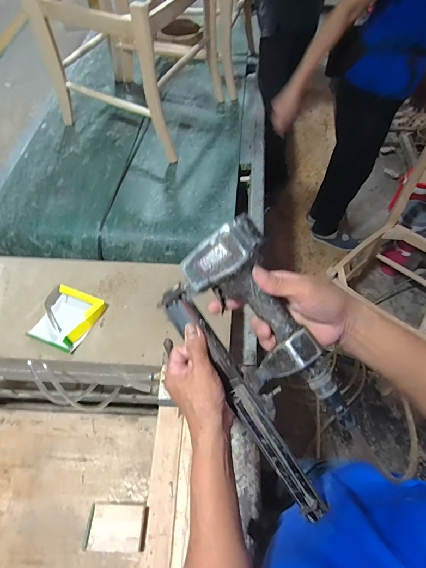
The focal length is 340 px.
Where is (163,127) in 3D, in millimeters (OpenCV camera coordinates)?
(-163, -511, 1123)

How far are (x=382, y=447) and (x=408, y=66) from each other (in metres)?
1.37

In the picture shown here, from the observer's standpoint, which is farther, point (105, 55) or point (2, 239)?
point (105, 55)

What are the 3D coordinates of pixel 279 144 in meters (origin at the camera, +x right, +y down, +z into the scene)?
(0.346, -0.728, 1.797)

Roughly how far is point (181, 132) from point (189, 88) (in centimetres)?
29.3

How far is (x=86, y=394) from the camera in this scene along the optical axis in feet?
3.26

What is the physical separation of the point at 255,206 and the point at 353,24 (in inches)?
24.04

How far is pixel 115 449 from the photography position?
1014mm

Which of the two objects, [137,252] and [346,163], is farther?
[346,163]

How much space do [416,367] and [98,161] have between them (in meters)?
1.18

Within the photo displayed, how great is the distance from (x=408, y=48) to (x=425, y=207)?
0.80 metres

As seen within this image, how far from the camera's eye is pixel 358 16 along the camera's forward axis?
3.260 ft

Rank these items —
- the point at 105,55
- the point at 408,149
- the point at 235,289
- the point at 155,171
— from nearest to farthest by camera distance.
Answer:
1. the point at 235,289
2. the point at 155,171
3. the point at 105,55
4. the point at 408,149

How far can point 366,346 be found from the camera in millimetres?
413

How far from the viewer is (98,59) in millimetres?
1550

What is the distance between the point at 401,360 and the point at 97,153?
120.0cm

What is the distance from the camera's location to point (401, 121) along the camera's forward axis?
2.39 m

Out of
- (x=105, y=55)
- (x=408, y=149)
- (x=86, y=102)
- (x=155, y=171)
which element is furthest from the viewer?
(x=408, y=149)

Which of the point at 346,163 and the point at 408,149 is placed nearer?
the point at 346,163

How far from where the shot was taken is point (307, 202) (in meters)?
2.00

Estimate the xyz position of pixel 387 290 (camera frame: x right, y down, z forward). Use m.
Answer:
(0.890, 0.032, 1.756)

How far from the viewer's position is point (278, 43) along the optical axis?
1263mm

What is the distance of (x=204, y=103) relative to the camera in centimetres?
139.7
